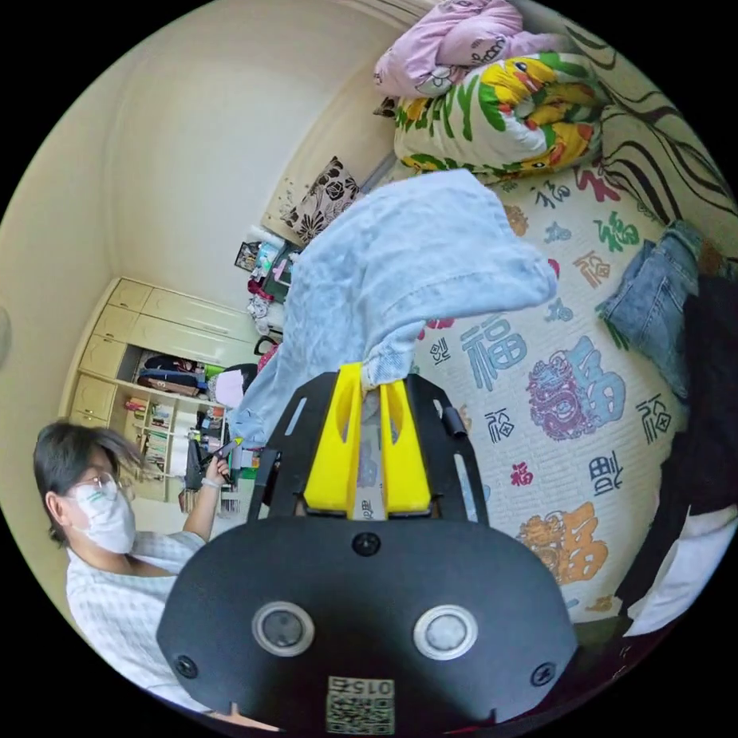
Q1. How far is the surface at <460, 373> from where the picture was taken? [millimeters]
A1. About 523 mm

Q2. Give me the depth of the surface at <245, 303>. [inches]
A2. About 101.7 in

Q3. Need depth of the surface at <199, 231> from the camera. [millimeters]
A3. About 1655 mm

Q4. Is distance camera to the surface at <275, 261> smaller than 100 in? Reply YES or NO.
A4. YES

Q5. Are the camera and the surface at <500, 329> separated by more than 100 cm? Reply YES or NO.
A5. NO

